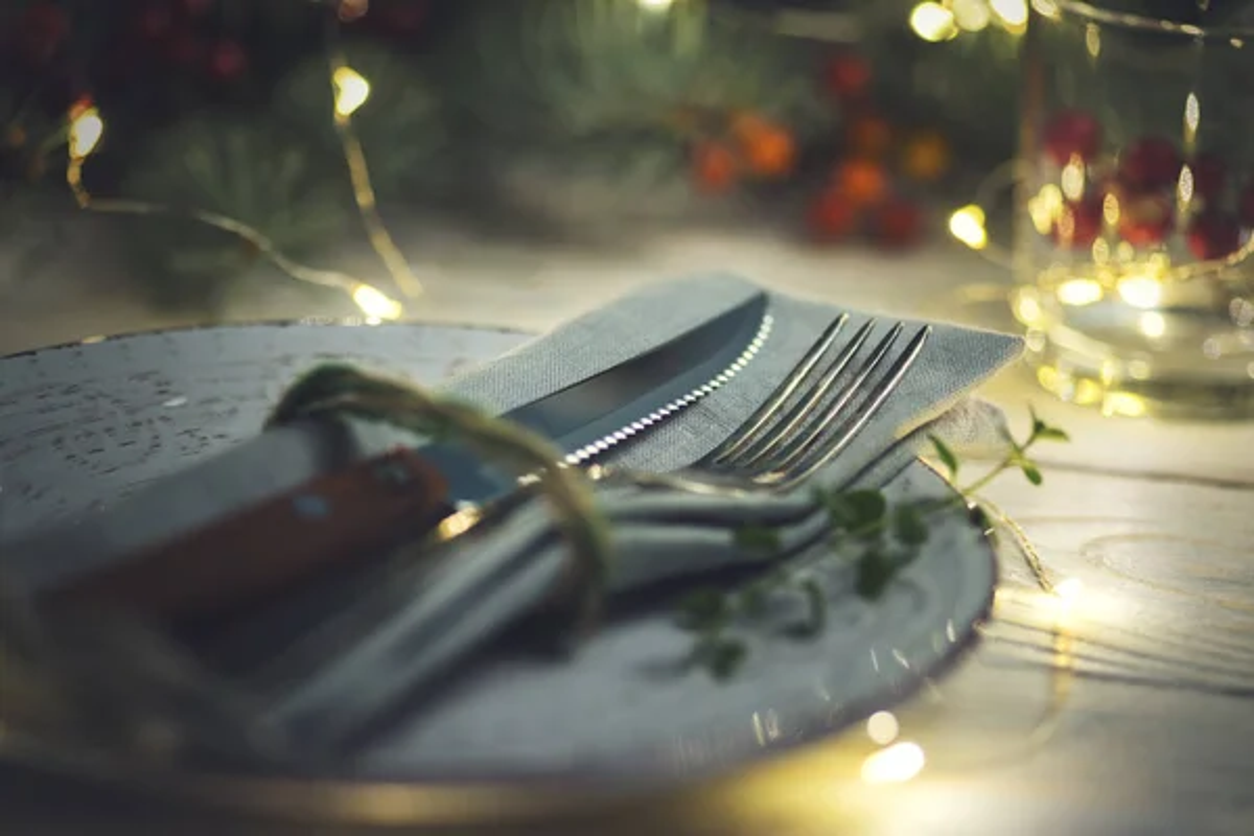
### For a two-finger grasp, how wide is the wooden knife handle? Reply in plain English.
Maybe 19 mm.

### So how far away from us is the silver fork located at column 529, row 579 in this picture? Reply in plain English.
That's 522 mm.

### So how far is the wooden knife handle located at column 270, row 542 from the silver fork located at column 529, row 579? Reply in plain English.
Straight line: 57 mm.

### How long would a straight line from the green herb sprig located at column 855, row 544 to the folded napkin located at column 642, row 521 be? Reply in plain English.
Roughly 58 mm.

